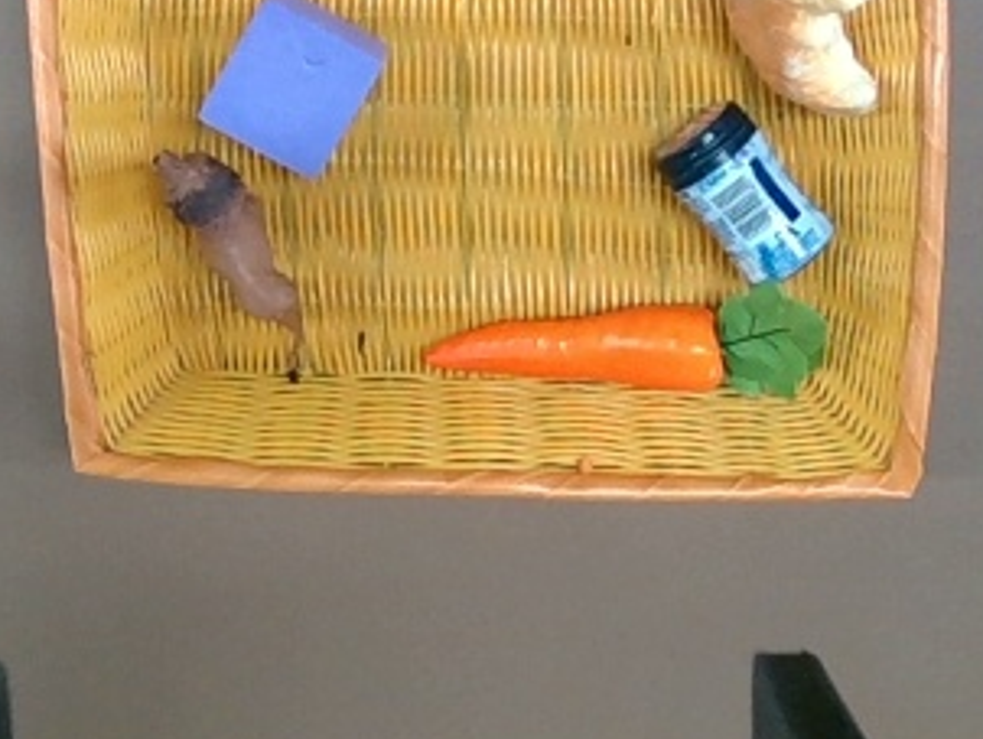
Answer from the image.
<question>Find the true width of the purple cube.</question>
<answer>It's about 2 inches across.</answer>
